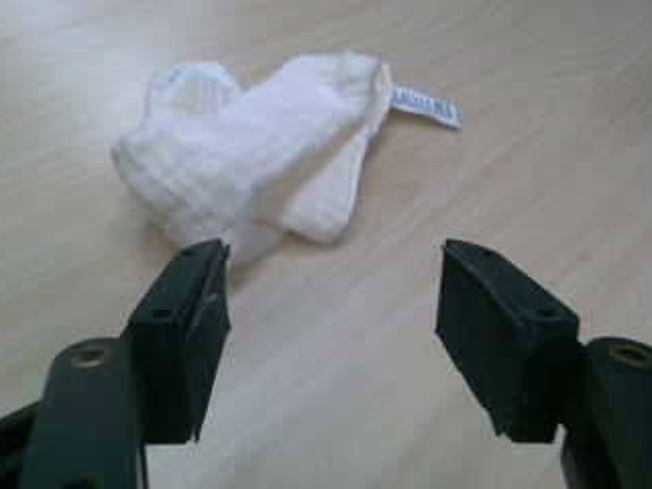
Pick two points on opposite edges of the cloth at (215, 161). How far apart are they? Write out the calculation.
Real size ≈ 12.5 cm
Edge pixels: (117, 169), (365, 151)
Apparent size = √((365 - 117)² + (169 - 151)²) = 249 px
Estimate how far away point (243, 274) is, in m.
0.210
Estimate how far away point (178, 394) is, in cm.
7.1
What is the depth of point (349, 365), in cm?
18.9
